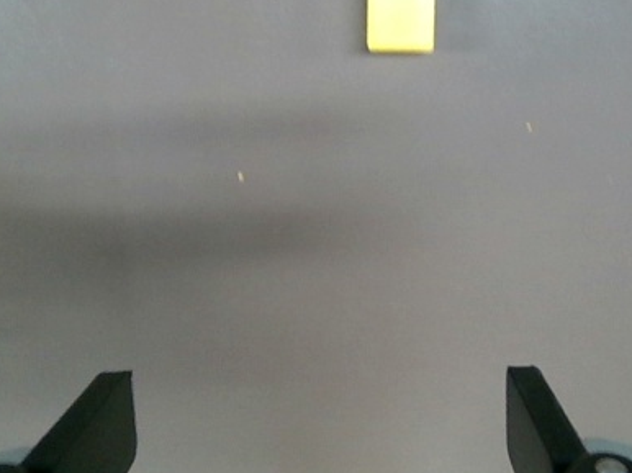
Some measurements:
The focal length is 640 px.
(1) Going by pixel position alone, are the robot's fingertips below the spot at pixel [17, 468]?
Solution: No
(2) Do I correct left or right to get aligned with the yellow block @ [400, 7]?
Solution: Right
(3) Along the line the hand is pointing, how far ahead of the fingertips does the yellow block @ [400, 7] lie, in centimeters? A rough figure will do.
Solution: 32 cm
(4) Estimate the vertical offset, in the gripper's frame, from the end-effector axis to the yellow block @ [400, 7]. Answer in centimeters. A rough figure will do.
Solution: Up 13 cm
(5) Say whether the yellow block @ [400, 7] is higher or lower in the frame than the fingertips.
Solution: Higher
